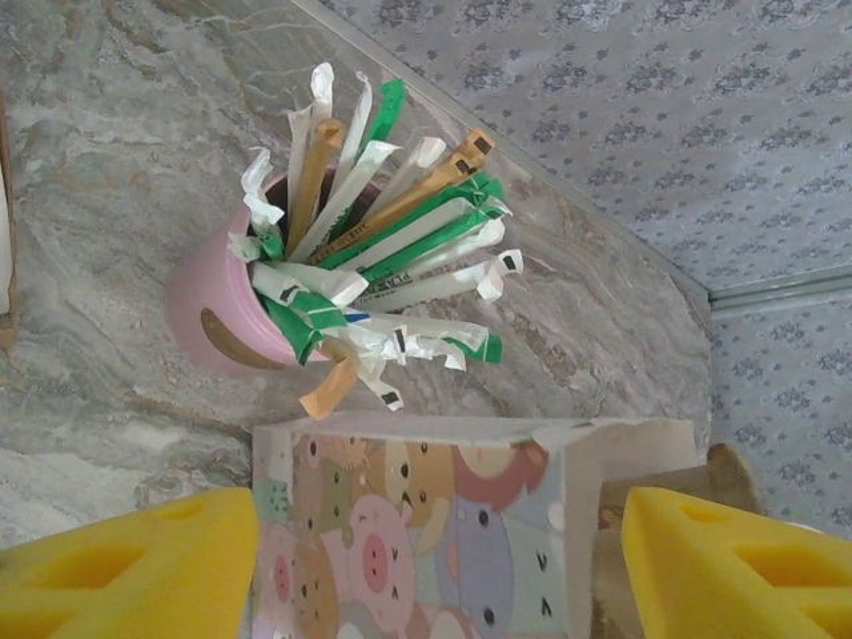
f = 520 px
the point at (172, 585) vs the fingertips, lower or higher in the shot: lower
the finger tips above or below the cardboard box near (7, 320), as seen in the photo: below
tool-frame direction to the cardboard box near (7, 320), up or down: down
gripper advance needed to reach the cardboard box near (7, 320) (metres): 0.170
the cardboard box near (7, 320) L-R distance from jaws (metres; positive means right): -0.223
